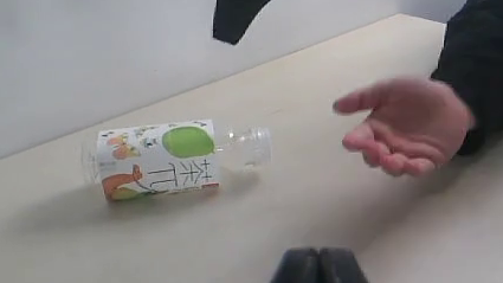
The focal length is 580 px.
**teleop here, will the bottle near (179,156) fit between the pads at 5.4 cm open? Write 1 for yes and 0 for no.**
0

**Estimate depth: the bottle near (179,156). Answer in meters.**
Depth: 0.562 m.

